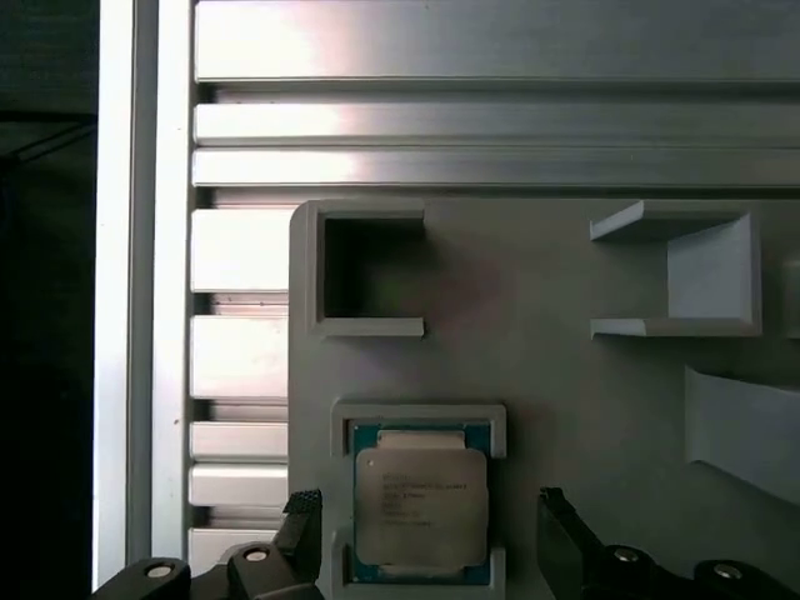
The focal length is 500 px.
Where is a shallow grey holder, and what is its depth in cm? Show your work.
Location: (713, 244)
Edges: (675, 203), (675, 335)
Size in the image = 335 − 203 = 132 px
Actual size ≈ 3.7 cm
Depth = focal length × actual size ÷ size in the image = 500 × 3.7 ÷ 132 = 14.0 cm
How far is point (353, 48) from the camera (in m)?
0.185
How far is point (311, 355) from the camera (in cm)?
17.7
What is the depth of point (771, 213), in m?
0.175
